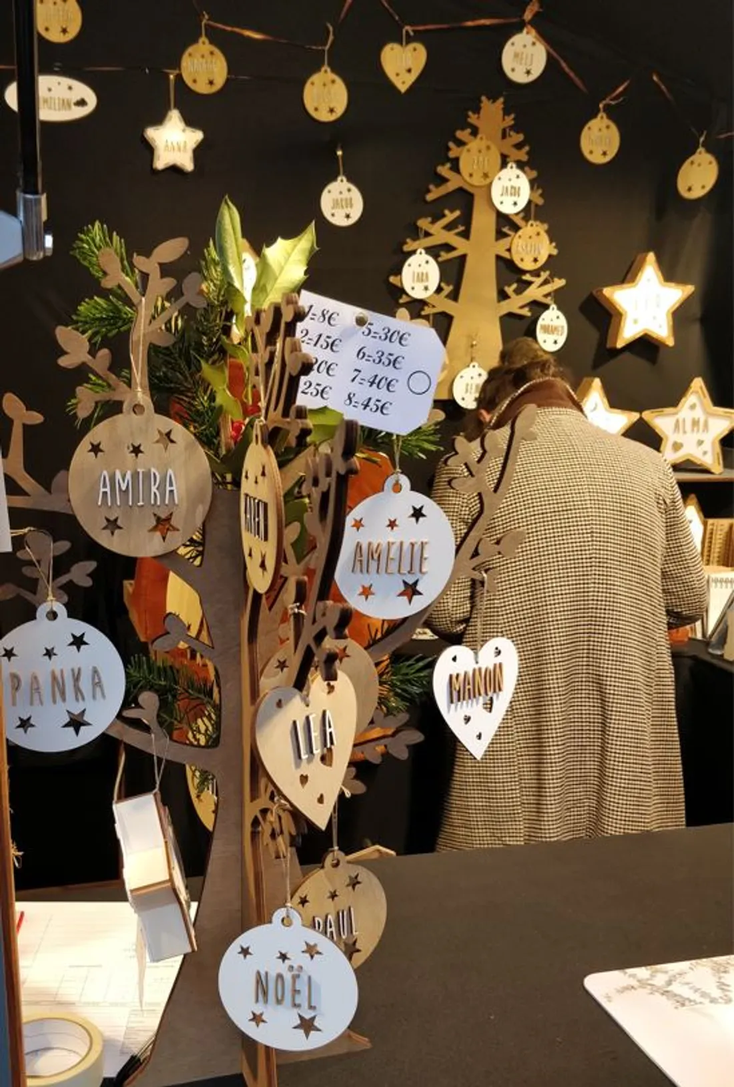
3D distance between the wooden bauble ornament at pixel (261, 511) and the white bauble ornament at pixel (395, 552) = 9.7 cm
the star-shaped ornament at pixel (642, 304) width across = 16.0 cm
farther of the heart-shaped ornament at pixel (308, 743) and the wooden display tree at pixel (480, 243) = The wooden display tree
